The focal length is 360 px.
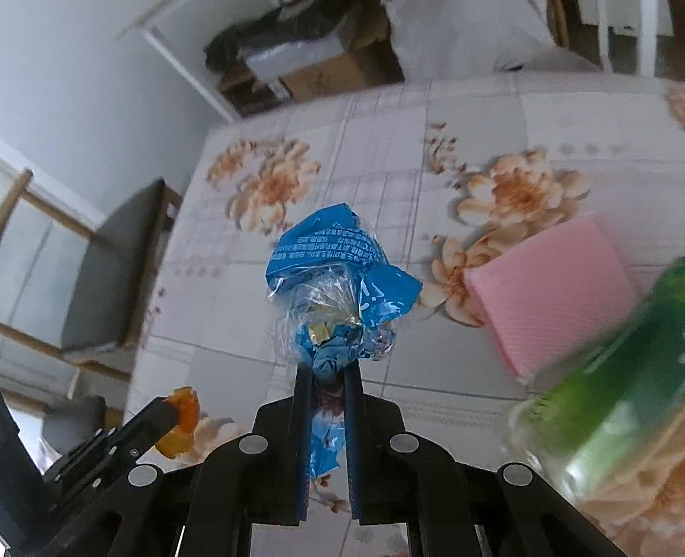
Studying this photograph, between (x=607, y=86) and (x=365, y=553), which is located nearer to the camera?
(x=365, y=553)

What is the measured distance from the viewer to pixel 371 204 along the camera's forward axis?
0.303 metres

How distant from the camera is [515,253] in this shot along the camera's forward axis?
0.719 ft

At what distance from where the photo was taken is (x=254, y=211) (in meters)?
0.375

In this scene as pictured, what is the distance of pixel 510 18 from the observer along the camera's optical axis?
778mm

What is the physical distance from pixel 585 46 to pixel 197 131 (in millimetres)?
1551

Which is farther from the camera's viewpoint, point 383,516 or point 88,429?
point 88,429

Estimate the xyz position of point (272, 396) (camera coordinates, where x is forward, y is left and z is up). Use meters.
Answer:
(0.259, 0.052, -0.088)

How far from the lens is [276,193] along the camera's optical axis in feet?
1.220

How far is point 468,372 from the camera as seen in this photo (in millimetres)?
205

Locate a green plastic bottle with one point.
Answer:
(653,369)

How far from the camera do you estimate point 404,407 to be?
21.3 centimetres

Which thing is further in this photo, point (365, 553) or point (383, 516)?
point (365, 553)

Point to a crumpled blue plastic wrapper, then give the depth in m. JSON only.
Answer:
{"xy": [334, 275], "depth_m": 0.112}

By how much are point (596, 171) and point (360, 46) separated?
2.601 feet

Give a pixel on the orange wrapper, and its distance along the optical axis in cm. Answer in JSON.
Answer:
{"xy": [183, 411], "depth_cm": 19.8}

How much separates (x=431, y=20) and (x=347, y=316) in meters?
1.044

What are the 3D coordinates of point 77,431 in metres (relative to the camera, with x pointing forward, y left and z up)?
(0.474, 0.464, -0.268)

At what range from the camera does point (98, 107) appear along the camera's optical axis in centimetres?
101.6

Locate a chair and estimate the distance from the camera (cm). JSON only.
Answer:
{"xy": [98, 280], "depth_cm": 67.1}

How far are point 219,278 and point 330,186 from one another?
14.1 cm
